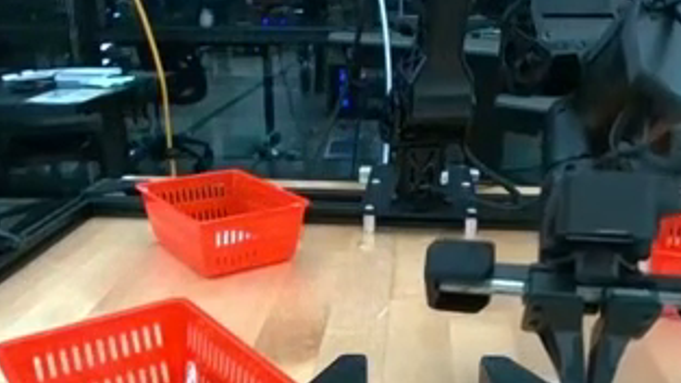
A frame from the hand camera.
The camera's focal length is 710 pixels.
depth at the point at (190, 283) = 61 cm
est. distance the point at (96, 85) to the point at (447, 144) = 165 cm
the point at (190, 283) to the point at (669, 214) dist = 40 cm
the point at (455, 162) camera distance = 77 cm
